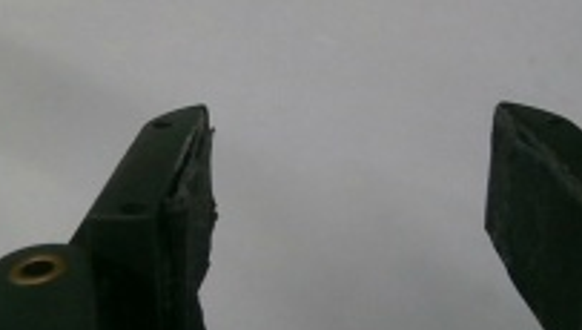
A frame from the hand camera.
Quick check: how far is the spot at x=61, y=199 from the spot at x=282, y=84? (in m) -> 0.084 meters.
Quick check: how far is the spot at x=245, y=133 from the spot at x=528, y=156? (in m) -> 0.136 meters.
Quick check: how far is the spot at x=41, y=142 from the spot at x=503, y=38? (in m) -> 0.173 meters.
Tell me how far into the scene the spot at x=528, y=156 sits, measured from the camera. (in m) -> 0.087 meters.
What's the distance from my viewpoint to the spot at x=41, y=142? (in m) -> 0.216 meters.
